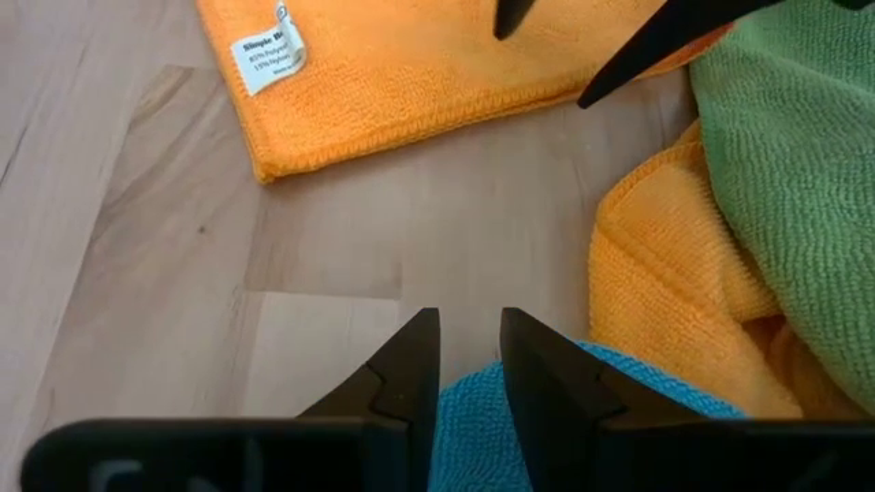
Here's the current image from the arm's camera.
Shifting the orange towel near <408, 74> onto where the small white tag near <268, 53> is means going, along the camera's axes, 4.8 cm left, 0.5 cm up and 0.7 cm back.
The horizontal direction the green towel near <785, 75> must move in the image to reach the small white tag is left.
